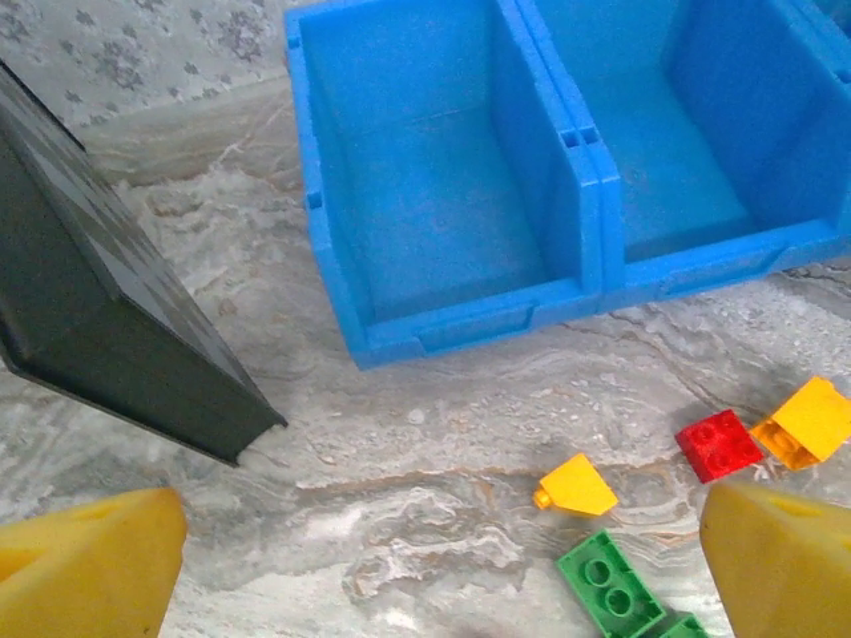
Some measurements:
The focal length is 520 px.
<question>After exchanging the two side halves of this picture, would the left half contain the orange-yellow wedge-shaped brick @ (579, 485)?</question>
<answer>yes</answer>
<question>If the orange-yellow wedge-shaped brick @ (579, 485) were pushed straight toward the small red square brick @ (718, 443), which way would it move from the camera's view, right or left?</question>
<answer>right</answer>
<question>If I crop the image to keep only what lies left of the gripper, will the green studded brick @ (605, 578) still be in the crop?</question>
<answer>no</answer>
